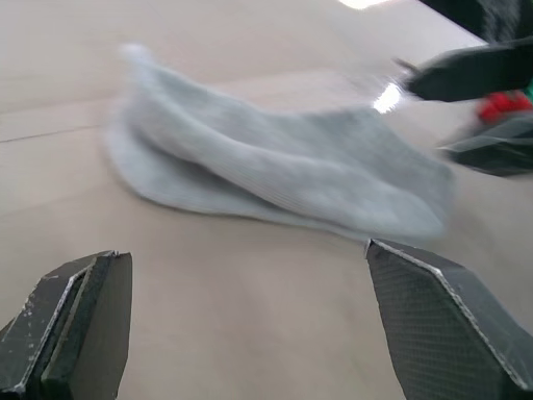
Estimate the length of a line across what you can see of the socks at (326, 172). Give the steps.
Actual size ≈ 19.6 cm
Edges: (113, 115), (452, 206)
Size in the image = √((452 − 113)² + (206 − 115)²) = 351 px
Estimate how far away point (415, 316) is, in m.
0.076
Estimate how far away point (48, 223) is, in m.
0.158
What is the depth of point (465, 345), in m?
0.062
